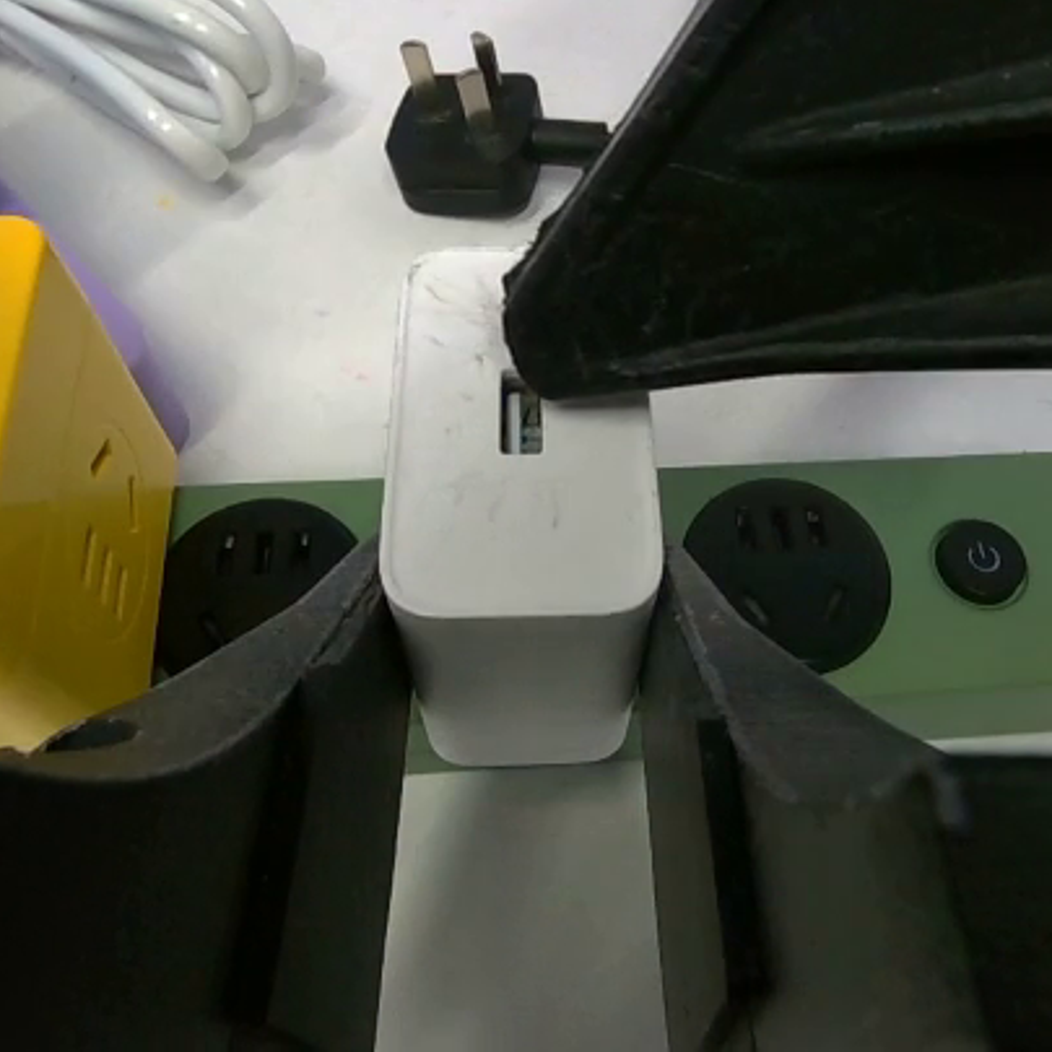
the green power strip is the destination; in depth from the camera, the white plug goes farther
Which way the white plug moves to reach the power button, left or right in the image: right.
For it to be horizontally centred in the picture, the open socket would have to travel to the left.
